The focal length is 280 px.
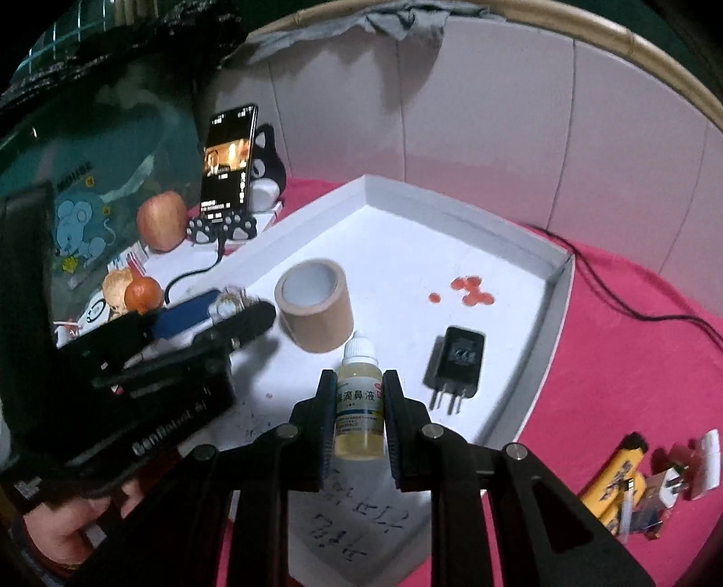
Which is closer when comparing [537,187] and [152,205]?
[537,187]

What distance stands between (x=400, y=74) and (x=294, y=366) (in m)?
0.323

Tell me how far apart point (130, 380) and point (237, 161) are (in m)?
0.284

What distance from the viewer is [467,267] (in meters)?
0.247

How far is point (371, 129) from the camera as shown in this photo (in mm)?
304

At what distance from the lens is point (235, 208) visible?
0.284 meters

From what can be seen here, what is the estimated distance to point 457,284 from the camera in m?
0.235

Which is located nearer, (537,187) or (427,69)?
(427,69)

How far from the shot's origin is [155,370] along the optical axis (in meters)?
0.087

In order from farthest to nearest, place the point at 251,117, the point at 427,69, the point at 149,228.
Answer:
the point at 149,228, the point at 251,117, the point at 427,69

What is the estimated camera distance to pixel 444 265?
25.1 centimetres

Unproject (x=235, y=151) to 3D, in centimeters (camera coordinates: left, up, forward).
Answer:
(14.7, 18.2, 27.3)

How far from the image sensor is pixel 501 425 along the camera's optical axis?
0.141m

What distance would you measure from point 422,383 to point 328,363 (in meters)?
0.068

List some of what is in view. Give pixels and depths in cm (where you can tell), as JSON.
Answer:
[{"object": "tape roll", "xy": [316, 312], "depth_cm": 16.7}, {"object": "yellow lighter", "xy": [618, 479]}, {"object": "red cloth", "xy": [609, 361]}, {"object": "small dropper bottle", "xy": [359, 402], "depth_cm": 10.4}, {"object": "tray", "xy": [555, 298]}, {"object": "black plug", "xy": [456, 361], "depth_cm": 16.4}]

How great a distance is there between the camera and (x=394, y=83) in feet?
0.805

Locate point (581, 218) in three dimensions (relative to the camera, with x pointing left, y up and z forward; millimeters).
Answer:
(-267, 103, 242)

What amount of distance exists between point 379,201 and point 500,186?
150 mm
